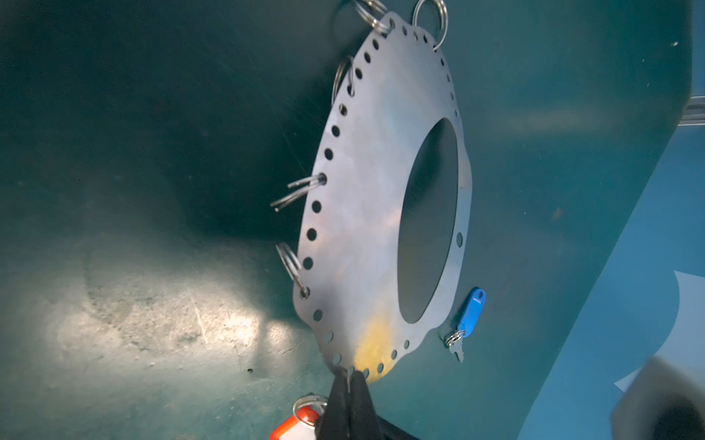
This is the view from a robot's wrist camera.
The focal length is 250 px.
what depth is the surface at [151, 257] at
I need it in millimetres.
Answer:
About 104 mm from the camera.
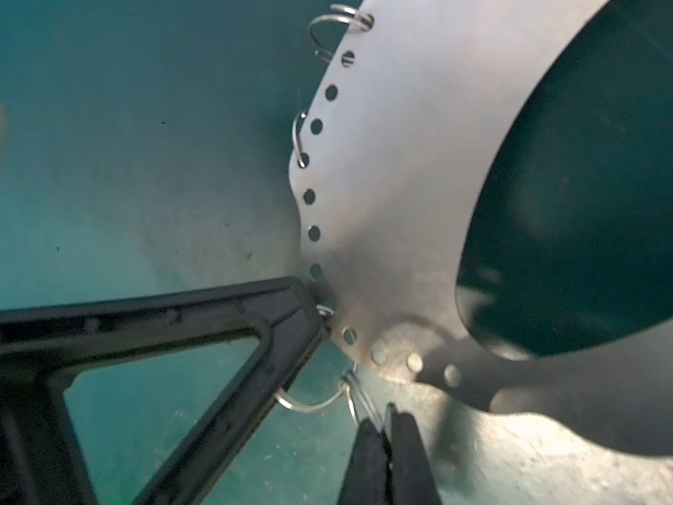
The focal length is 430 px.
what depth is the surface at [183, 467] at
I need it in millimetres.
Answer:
About 98 mm from the camera.
